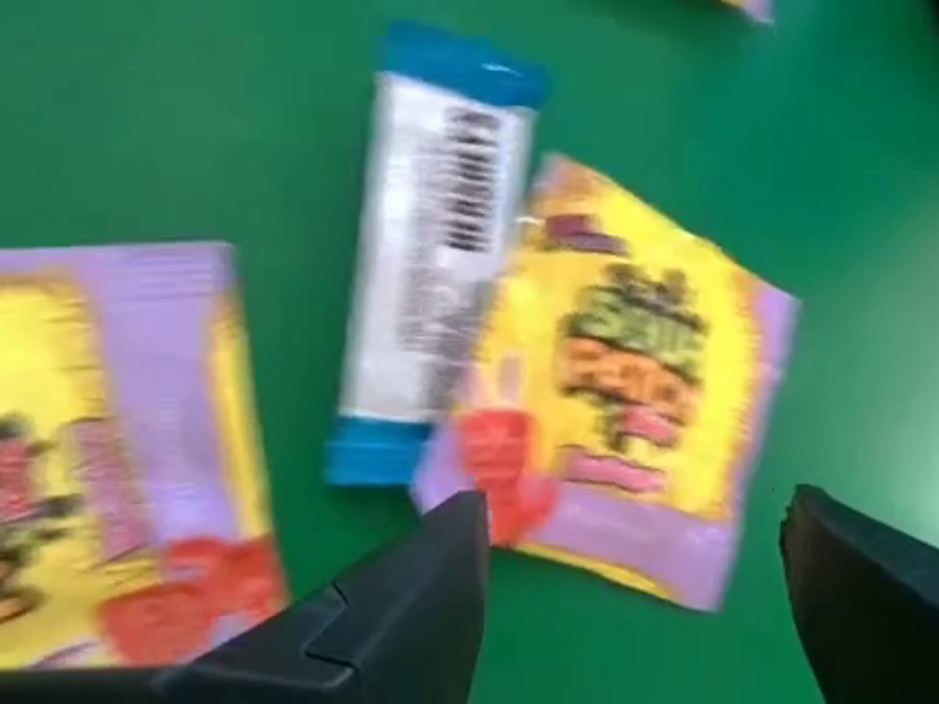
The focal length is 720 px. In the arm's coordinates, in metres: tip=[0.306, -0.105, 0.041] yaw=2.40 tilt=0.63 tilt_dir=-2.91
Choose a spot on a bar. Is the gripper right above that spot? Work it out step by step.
Bar: pixel (434, 249)
Where the gripper would land: (557, 514)
Error right in the picture: about -0.026 m
Error up in the picture: about 0.052 m
Picture right, in the arm's axes = (cos(yaw), sin(yaw)) = (cos(2.40), sin(2.40)) = (-0.737, 0.675)
Picture up, in the arm's axes = (-sin(yaw), cos(yaw)) = (-0.675, -0.737)
Move = error right * picture right + error up * picture up = -0.026 * (-0.737, 0.675) + 0.052 * (-0.675, -0.737) = (-0.016, -0.056) m
Target = tip + move = (0.306, -0.105) + (-0.016, -0.056) = (0.290, -0.161) m
Length of the move = sqrt((-0.016)^2 + (-0.056)^2) = 0.058 m
Lined up (within 0.02 m)? 0.058 >= 0.02, so no
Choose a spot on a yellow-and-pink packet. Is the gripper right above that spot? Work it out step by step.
Yellow-and-pink packet: pixel (621, 412)
Where the gripper would land: (557, 514)
Error right in the picture: about 0.014 m
Error up in the picture: about 0.021 m
Picture right, in the arm's axes = (cos(yaw), sin(yaw)) = (cos(2.40), sin(2.40)) = (-0.737, 0.675)
Picture up, in the arm's axes = (-sin(yaw), cos(yaw)) = (-0.675, -0.737)
Move = error right * picture right + error up * picture up = 0.014 * (-0.737, 0.675) + 0.021 * (-0.675, -0.737) = (-0.024, -0.006) m
Target = tip + move = (0.306, -0.105) + (-0.024, -0.006) = (0.282, -0.111) m
Length of the move = sqrt((-0.024)^2 + (-0.006)^2) = 0.025 m
Lined up (within 0.02 m)? 0.025 >= 0.02, so no
